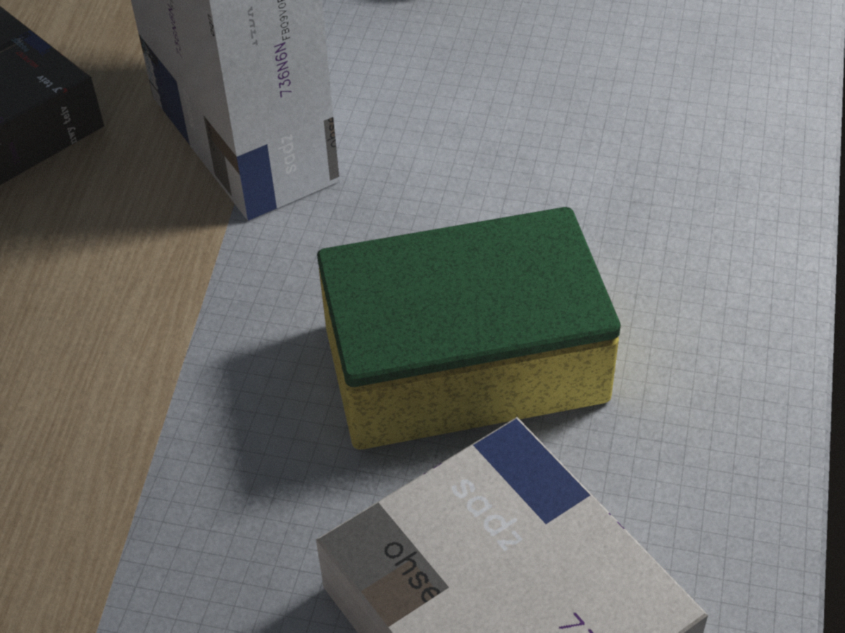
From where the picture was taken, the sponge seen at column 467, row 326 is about 432 mm away.
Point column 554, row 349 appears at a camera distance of 431 mm.
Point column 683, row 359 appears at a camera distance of 474 mm.
